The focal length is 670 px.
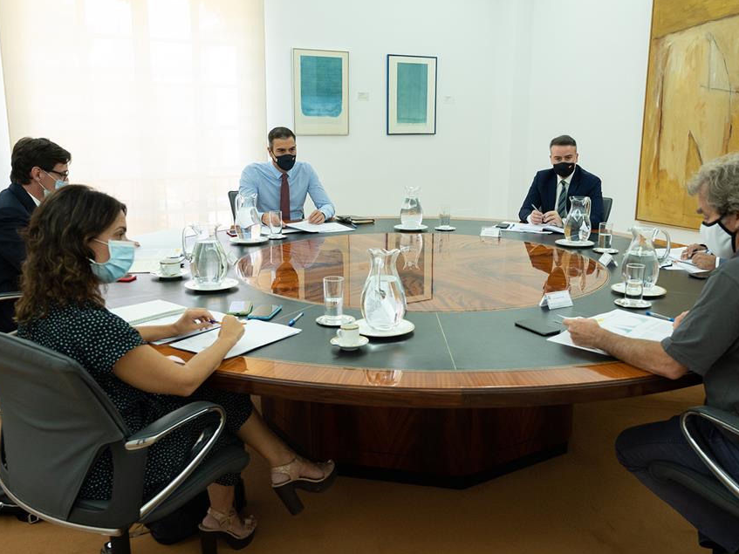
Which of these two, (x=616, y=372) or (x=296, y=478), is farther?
(x=296, y=478)

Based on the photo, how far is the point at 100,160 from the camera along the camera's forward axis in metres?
5.54

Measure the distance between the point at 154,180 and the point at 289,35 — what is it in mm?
1742

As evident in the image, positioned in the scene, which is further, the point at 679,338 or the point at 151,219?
the point at 151,219

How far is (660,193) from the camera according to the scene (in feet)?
18.5

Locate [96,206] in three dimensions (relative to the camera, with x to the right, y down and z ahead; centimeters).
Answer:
(-71, -18, 177)

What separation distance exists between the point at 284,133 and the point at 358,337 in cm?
264

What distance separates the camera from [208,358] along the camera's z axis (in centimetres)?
180

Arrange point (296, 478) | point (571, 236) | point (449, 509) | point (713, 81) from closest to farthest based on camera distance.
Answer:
point (296, 478), point (449, 509), point (571, 236), point (713, 81)

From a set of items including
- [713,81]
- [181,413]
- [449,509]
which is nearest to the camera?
[181,413]

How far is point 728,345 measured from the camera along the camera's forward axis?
5.53 ft

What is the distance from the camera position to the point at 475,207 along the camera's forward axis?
7184 mm

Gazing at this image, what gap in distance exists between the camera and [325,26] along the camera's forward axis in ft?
19.9

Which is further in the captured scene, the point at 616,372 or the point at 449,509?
the point at 449,509

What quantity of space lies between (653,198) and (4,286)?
497 centimetres

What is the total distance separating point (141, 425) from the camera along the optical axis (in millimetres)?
1836

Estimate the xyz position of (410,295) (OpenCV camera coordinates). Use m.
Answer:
(0.16, 0.07, 2.53)

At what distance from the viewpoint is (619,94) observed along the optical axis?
5.93 meters

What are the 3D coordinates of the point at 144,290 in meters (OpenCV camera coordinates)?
(-0.85, 0.05, 2.59)

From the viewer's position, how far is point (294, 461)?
2127 mm

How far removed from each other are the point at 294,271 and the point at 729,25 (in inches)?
163

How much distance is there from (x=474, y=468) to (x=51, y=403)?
1.62m

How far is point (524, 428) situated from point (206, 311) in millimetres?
1386
